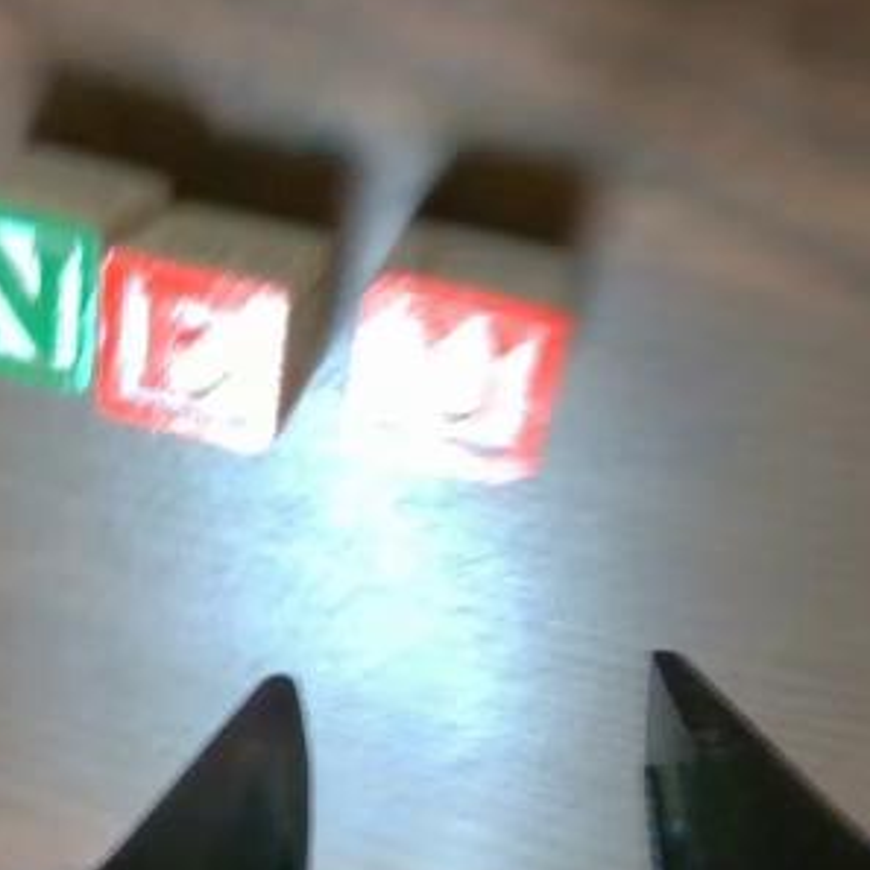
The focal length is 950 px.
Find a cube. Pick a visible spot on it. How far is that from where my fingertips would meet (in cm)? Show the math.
Where the fingertips would meet: pixel (445, 742), depth ≈ 9.5 cm
Cube: pixel (212, 306), depth ≈ 14.6 cm
Ahead = object depth − fingertip depth = 14.6 − 9.5 = 5.1 cm
Right of the fingertips ≈ -3.6 cm
Down from the fingertips ≈ -4.8 cm
Straight-line distance = √(ahead² + right² + down²) = √(5.1² + (-3.6)² + (-4.8)²) = 7.9 cm
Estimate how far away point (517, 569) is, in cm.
19.6
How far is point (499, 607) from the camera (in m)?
0.20
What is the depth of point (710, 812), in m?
0.07
